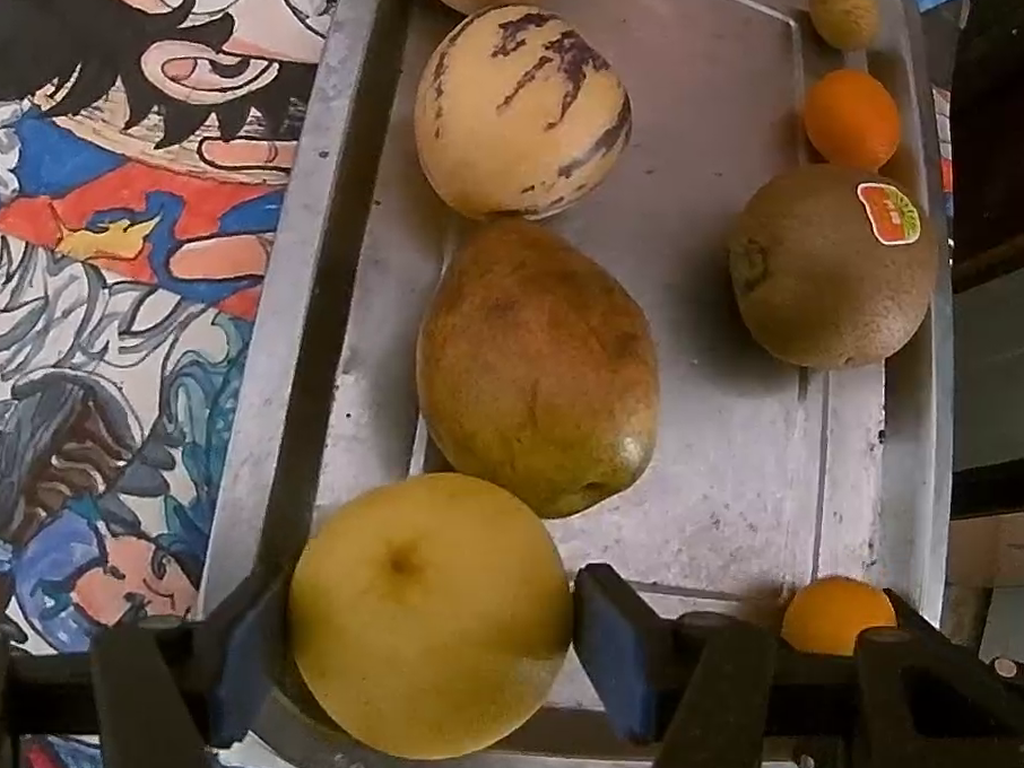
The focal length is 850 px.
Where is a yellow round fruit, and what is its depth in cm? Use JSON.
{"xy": [426, 616], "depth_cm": 12.8}
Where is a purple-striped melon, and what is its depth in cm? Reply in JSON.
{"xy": [523, 114], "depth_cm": 18.0}
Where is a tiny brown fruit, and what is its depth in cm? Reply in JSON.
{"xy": [844, 7], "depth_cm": 24.7}
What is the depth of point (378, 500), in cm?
14.0
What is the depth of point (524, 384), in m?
0.162
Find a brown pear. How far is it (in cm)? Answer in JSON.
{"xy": [532, 368], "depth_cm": 16.3}
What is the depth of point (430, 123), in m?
0.189
